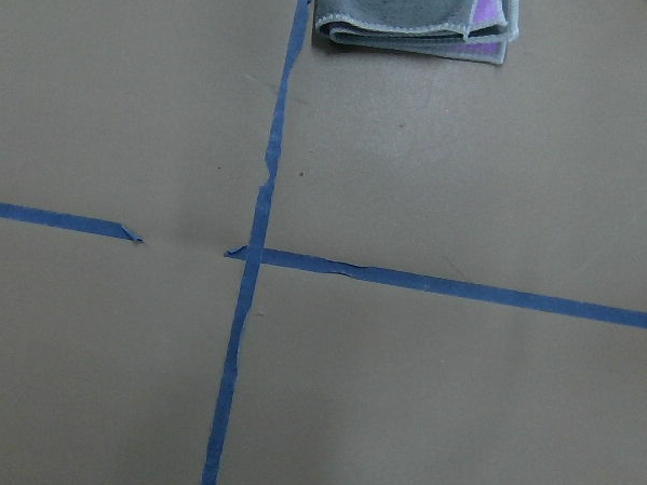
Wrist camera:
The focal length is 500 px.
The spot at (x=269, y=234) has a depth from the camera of 33 cm.
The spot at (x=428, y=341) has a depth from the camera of 32 cm.
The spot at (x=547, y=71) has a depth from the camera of 34 cm.
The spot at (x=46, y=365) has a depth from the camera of 32 cm.
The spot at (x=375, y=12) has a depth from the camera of 33 cm.
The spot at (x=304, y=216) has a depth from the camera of 33 cm.
